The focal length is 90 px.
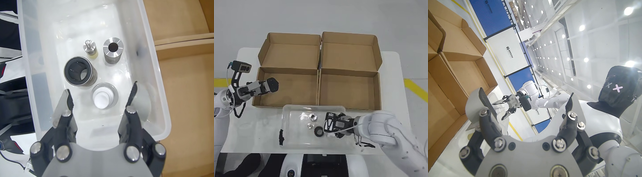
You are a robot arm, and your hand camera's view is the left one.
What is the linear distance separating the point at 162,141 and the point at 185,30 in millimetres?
268

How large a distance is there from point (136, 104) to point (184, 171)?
0.28 meters

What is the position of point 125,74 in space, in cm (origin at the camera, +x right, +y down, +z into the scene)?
(4.3, -3.3, 22.2)

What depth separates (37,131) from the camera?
0.433 ft

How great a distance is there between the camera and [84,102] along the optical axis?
0.23 m

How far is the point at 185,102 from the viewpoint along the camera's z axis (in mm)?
214

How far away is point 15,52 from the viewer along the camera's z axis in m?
0.70

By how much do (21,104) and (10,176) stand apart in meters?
0.99

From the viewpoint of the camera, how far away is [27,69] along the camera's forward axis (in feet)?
0.43

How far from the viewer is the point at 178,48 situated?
159 mm

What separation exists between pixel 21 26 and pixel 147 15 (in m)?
0.26

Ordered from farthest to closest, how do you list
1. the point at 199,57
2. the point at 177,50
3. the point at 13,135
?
the point at 13,135 → the point at 199,57 → the point at 177,50

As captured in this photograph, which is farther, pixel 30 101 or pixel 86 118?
pixel 86 118

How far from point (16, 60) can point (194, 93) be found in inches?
30.12

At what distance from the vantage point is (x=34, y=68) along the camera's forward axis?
0.15 metres

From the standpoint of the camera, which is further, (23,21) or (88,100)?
(88,100)

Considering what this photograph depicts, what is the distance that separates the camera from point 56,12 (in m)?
0.21

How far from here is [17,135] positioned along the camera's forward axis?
457 millimetres

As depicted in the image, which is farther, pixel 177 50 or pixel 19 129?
pixel 19 129

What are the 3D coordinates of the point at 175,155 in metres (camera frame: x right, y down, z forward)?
(0.166, 0.162, 0.216)

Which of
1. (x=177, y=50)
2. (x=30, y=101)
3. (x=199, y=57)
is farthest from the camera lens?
(x=199, y=57)

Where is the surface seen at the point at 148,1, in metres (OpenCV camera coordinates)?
(0.099, -0.209, 0.213)

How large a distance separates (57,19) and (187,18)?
0.32 metres
